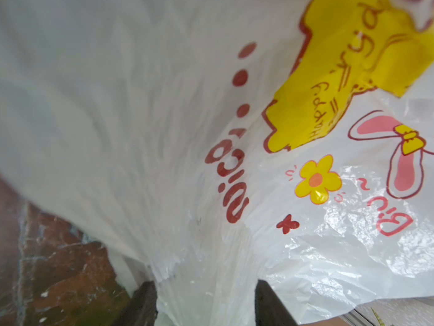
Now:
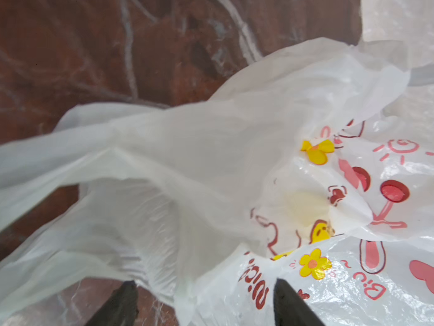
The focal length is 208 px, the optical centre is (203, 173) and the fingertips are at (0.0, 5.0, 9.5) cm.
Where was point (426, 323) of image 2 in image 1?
out of view
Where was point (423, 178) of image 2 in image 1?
out of view
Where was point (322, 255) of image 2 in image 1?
[333, 168]
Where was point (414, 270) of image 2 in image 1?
out of view
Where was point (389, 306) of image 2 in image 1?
[406, 244]
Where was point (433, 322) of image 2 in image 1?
out of view
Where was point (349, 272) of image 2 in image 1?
[363, 197]
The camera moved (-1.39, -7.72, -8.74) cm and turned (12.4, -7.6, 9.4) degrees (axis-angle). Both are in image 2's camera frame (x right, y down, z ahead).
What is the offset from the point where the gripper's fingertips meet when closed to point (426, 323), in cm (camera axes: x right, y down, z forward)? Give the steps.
Same point in image 1: out of view, so can't triangulate
Depth ≈ 19.3 cm
Right of the camera ≈ 20.8 cm
Down from the camera ≈ 13.1 cm
Offset = (right, down, depth) - fingertips = (20.8, 13.1, 19.3) - (0.0, 5.0, 9.5) = (20.8, 8.1, 9.8) cm
Between the fingers? no
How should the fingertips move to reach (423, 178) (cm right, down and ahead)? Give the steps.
Same point in image 1: out of view, so can't triangulate
Depth ≈ 18.4 cm
Right of the camera = (x - centre x) · depth / focal length = (423 - 203) · 18.4 / 208 = 19.5 cm
Down from the camera = (y - centre y) · depth / focal length = (178 - 173) · 18.4 / 208 = 0.4 cm
Offset = (right, down, depth) - fingertips = (19.5, 0.4, 18.4) - (0.0, 5.0, 9.5) = (19.5, -4.6, 8.9) cm
Between the fingers? no
